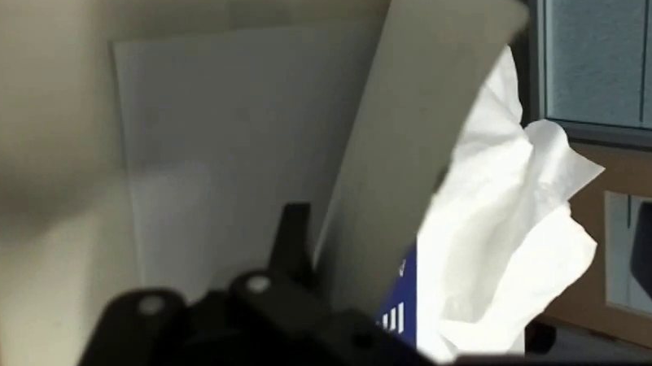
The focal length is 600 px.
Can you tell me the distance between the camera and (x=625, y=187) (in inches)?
88.77

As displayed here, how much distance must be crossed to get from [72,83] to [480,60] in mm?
99

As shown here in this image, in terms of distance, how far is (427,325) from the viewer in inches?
14.83

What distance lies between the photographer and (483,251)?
354 mm

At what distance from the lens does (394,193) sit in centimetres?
16.0

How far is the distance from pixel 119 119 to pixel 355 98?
98 mm

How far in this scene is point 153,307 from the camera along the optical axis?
0.356 ft

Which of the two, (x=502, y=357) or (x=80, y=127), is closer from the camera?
(x=502, y=357)

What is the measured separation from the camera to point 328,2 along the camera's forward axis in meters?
0.208

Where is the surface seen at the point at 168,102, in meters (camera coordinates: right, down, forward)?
(-0.044, -0.023, 0.168)

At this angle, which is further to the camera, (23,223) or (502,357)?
(23,223)

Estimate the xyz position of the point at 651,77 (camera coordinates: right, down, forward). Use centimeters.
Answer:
(116.2, -37.6, 205.9)

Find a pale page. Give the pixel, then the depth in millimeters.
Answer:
(224, 138), 185 millimeters

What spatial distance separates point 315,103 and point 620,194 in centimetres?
236.7

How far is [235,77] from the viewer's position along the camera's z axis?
0.603 feet

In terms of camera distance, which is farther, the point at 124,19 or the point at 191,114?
the point at 191,114

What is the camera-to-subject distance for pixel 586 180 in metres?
0.344

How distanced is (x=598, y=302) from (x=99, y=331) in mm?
2732
